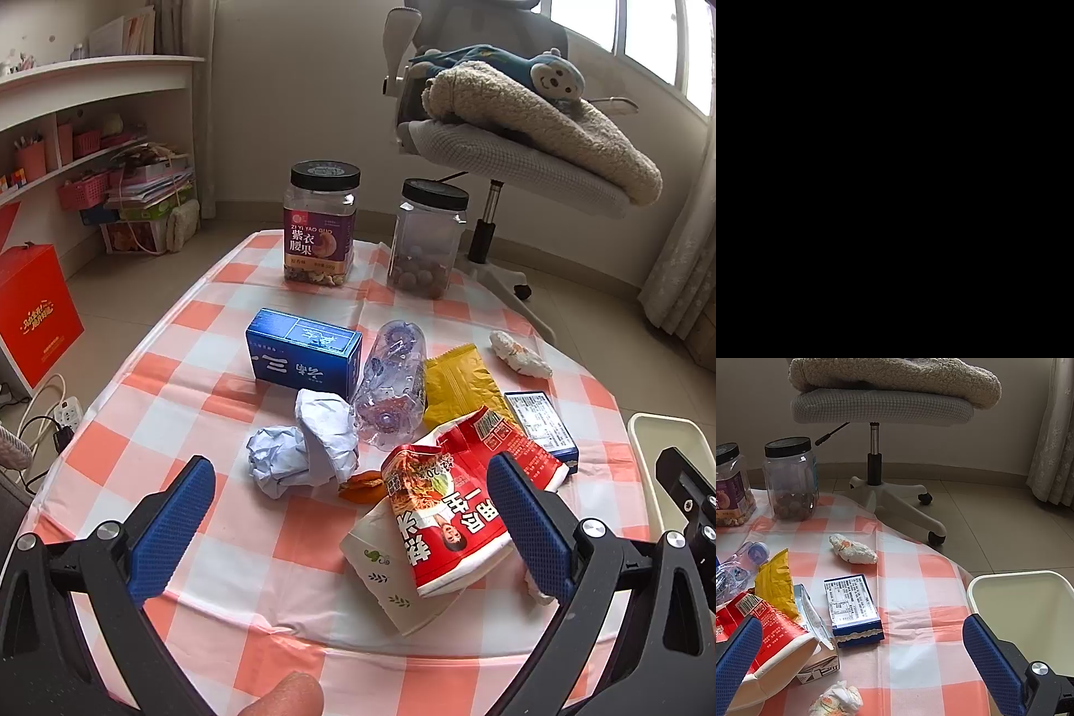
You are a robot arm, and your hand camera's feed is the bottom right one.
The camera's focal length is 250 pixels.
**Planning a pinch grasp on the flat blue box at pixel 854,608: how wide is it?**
5.7 cm

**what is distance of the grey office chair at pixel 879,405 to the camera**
46.4 cm

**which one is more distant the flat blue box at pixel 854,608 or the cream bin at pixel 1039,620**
the cream bin

